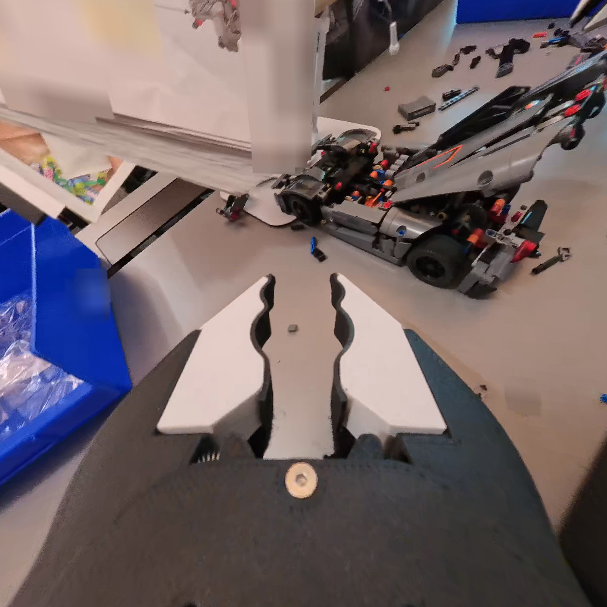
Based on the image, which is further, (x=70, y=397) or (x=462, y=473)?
(x=70, y=397)

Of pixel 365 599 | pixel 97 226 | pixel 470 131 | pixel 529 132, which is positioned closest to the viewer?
pixel 365 599

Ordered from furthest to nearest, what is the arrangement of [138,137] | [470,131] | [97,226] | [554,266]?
[97,226], [554,266], [138,137], [470,131]

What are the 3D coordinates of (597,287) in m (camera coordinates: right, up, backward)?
(0.236, 0.013, -0.204)

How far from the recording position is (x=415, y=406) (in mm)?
67

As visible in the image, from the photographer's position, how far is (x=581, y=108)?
136mm

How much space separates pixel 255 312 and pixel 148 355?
0.24 metres

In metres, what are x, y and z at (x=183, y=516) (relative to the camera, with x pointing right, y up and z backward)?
(-0.021, -0.037, -0.045)

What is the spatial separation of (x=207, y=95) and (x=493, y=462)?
26.1cm

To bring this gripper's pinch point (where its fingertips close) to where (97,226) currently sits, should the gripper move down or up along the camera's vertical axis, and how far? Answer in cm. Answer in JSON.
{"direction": "up", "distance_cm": 12.2}

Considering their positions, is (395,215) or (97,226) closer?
(395,215)

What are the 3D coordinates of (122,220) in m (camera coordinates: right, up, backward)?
(-0.317, 0.146, -0.446)

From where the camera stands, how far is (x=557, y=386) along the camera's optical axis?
180mm

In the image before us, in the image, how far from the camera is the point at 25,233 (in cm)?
34.1

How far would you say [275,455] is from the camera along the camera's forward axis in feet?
0.67

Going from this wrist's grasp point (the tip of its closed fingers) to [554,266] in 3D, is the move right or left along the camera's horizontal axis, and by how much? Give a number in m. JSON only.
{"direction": "right", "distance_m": 0.217}

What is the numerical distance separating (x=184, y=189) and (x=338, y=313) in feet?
1.49

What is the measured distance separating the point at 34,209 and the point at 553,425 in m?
0.41

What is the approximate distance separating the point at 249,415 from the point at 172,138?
224mm

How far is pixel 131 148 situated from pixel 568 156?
428mm

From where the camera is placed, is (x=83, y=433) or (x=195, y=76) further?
(x=83, y=433)

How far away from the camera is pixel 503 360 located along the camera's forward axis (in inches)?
7.72

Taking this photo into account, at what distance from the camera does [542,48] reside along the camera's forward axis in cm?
37.9

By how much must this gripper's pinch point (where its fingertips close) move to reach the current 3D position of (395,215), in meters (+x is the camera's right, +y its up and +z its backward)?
(0.081, 0.063, -0.074)

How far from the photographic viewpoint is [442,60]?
17.21 inches

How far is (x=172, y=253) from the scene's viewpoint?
364 mm

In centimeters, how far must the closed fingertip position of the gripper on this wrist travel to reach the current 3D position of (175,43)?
19.6
